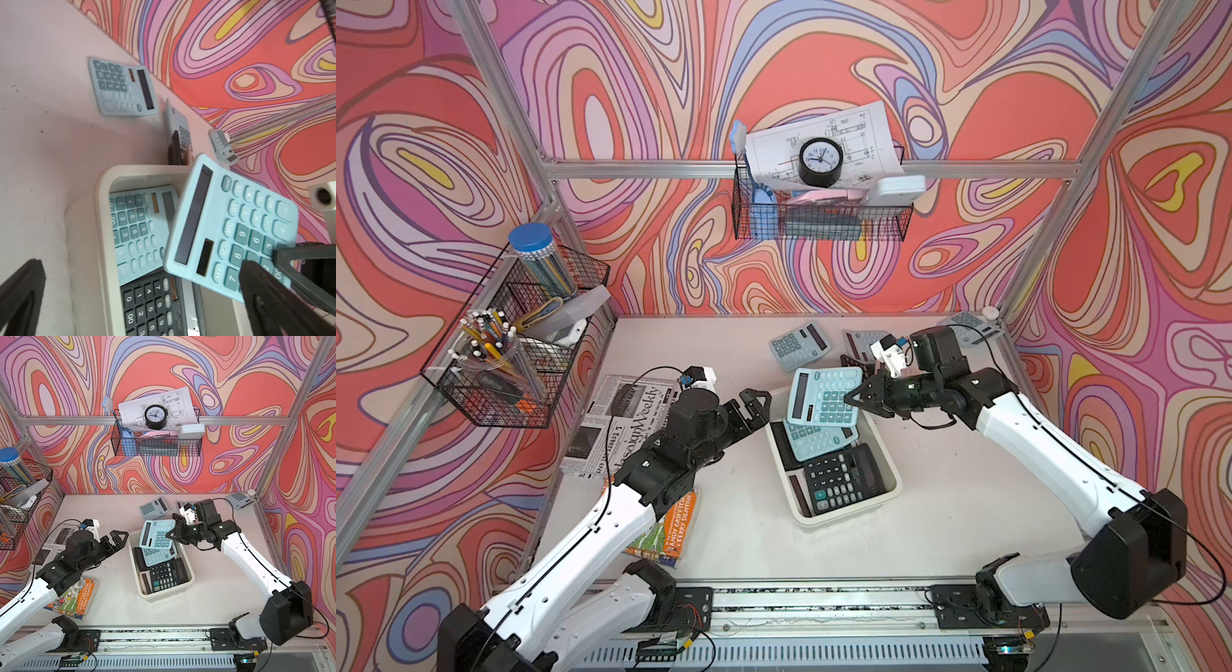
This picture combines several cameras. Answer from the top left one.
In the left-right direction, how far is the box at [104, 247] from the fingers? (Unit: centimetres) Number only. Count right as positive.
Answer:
-4.1
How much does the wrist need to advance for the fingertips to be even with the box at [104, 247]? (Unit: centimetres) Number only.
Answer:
5.4
